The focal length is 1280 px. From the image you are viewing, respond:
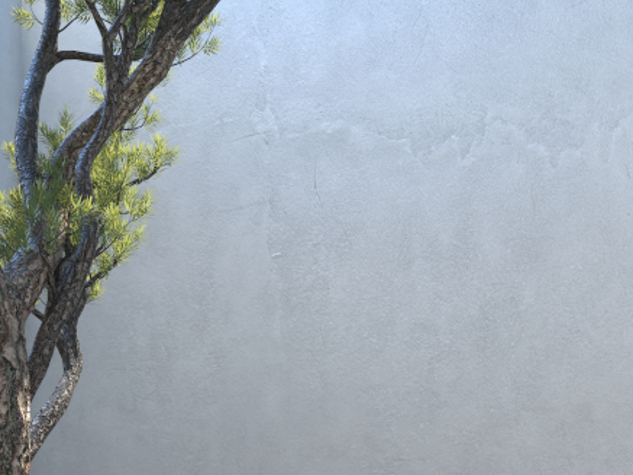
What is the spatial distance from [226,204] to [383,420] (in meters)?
0.99

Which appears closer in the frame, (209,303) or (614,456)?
(614,456)

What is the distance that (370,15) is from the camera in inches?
184

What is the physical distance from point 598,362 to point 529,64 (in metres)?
1.04

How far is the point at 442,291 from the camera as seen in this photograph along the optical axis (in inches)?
176

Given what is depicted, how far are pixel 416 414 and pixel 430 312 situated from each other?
360 millimetres

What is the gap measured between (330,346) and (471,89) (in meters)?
1.03

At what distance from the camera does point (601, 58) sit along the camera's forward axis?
4383mm

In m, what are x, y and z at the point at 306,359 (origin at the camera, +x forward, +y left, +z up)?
(4.62, 0.04, -0.44)

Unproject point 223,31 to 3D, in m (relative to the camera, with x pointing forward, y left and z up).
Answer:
(4.85, 0.35, 0.78)

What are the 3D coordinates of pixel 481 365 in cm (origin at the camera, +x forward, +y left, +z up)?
(441, -56, -44)

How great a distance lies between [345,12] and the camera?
4699 mm

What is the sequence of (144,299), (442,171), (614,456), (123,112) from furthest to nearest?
1. (144,299)
2. (442,171)
3. (614,456)
4. (123,112)

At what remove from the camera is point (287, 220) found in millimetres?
4693

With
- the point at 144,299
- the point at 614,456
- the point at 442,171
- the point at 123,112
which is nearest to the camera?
the point at 123,112

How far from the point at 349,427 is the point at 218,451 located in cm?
52

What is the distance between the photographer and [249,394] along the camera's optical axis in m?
4.67

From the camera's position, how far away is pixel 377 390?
178 inches

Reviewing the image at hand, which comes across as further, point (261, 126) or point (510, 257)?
point (261, 126)

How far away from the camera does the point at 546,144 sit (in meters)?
4.41

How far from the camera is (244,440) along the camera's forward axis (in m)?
4.66

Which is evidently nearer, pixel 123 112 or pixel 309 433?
pixel 123 112

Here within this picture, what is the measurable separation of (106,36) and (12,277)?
1.34 ft
